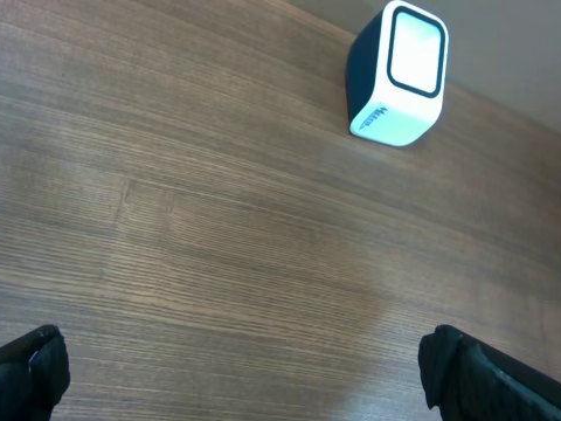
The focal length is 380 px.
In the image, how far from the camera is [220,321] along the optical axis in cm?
29.0

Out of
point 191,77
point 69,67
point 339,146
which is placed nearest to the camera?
point 69,67

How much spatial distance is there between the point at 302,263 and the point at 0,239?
232 mm

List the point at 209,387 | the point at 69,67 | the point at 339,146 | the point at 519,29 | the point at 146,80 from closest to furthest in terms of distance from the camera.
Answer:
1. the point at 209,387
2. the point at 69,67
3. the point at 146,80
4. the point at 339,146
5. the point at 519,29

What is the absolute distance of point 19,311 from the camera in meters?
0.231

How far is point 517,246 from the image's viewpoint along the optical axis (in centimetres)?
49.3

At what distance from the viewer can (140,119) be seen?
1.041 feet

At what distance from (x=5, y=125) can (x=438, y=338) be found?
311mm

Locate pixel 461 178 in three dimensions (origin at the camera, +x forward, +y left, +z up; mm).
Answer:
(490, -224, 40)

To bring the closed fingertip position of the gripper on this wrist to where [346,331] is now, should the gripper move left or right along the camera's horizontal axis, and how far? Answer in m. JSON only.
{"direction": "right", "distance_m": 0.066}

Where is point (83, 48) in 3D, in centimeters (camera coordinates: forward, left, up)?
(31.6, 17.2, 14.1)

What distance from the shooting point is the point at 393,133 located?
42.7 cm

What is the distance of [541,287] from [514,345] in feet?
0.335

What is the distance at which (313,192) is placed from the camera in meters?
0.376

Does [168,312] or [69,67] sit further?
[69,67]

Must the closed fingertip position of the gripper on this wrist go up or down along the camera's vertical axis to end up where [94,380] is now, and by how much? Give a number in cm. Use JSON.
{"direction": "down", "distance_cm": 7.8}

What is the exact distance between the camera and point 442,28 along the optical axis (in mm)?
419

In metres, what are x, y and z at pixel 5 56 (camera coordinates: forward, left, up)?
(0.282, 0.219, 0.122)

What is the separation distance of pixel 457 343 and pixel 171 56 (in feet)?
1.152

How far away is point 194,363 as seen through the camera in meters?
0.270

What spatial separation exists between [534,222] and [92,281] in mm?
543

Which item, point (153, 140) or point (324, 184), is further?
point (324, 184)

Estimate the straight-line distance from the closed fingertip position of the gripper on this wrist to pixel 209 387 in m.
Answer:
0.203

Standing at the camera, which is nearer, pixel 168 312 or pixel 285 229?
pixel 168 312

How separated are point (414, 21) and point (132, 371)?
0.416m

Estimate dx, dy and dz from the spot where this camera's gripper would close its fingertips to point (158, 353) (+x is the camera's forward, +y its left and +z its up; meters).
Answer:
(0.166, 0.078, -0.067)

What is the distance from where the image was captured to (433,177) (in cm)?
46.6
